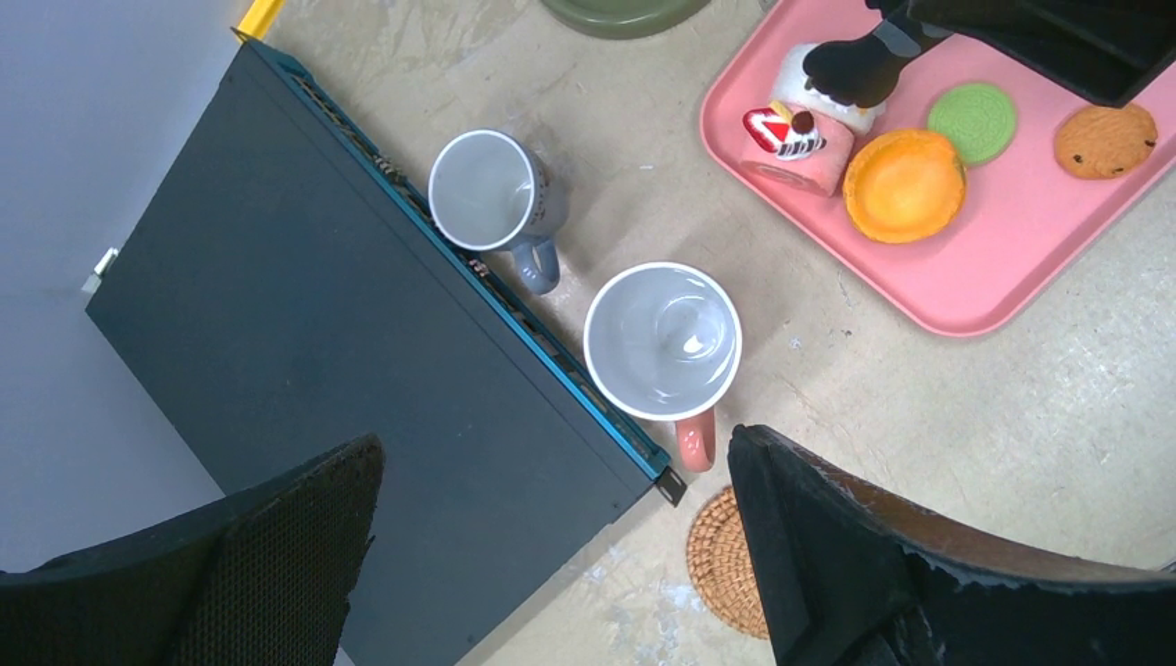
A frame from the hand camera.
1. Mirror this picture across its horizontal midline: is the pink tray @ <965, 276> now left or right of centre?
right
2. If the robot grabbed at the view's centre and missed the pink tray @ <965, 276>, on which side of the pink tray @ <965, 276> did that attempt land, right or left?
left
